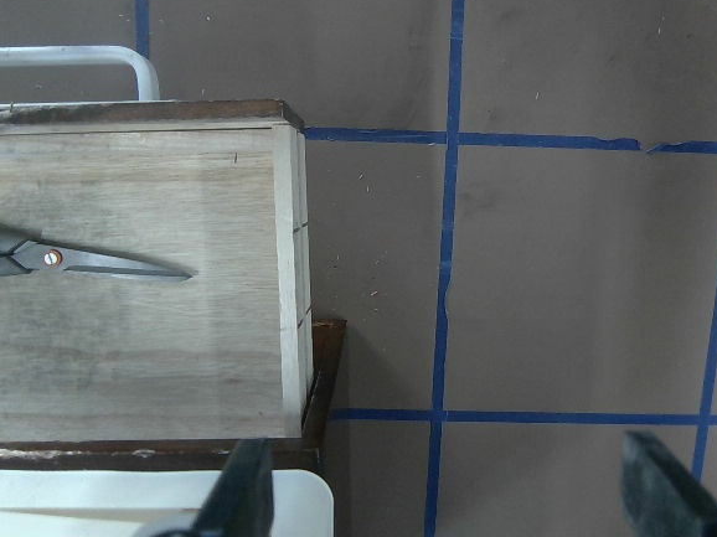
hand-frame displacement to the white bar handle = 0.19 meters to the left, 0.14 meters up, 0.16 meters forward
